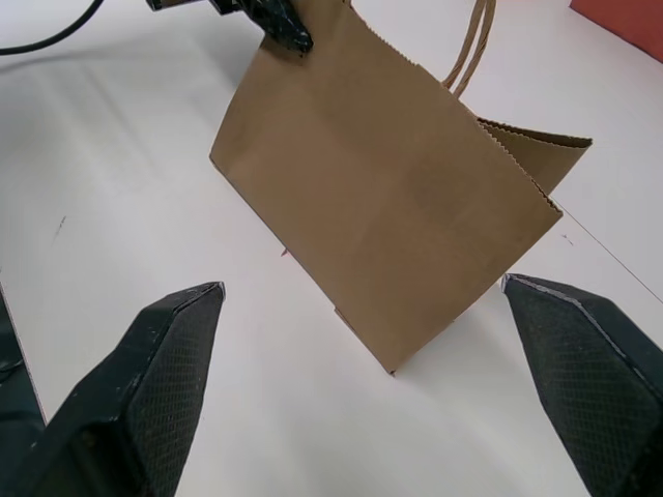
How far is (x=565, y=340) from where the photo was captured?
7.7 cm

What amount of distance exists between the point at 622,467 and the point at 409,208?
0.15m

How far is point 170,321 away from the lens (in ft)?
0.24

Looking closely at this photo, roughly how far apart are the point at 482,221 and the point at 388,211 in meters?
0.05

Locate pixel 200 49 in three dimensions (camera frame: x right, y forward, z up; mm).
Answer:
(-111, 357, 176)

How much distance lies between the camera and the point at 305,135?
0.24 metres

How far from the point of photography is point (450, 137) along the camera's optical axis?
0.18 m

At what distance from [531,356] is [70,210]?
0.949 ft

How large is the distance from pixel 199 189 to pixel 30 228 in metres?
0.11

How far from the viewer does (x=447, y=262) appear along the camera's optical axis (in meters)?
0.20

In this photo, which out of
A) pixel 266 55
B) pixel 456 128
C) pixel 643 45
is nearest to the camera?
pixel 456 128

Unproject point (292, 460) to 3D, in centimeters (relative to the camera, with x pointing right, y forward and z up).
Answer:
(-1.7, 20.8, -10.9)

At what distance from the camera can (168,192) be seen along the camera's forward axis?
0.29 meters

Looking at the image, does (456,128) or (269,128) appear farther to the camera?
(269,128)

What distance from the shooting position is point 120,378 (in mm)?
61

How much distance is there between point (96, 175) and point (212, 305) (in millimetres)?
248

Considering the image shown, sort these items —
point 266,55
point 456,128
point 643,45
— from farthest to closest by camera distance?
point 643,45, point 266,55, point 456,128

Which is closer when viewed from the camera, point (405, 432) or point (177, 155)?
point (405, 432)

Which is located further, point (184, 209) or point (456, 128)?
point (184, 209)

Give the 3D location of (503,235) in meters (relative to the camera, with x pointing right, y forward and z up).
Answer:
(0.076, 0.173, 0.005)

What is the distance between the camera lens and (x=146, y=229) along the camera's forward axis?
0.898 ft

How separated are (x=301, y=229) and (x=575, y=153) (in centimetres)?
15.4

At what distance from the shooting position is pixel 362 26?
20.1cm
